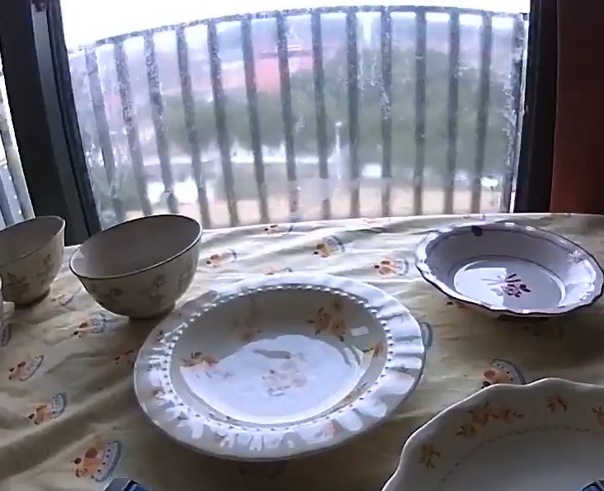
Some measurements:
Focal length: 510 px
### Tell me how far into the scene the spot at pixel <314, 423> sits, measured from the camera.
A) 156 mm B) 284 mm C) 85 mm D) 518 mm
B

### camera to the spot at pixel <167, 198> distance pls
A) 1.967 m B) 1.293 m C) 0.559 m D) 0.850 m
D

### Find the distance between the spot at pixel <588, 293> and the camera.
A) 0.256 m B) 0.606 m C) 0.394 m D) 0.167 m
C

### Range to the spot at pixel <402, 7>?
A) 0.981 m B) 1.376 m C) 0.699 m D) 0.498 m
C

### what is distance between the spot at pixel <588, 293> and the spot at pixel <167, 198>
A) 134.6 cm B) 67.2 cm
B

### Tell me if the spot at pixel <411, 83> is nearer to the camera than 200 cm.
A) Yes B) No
A

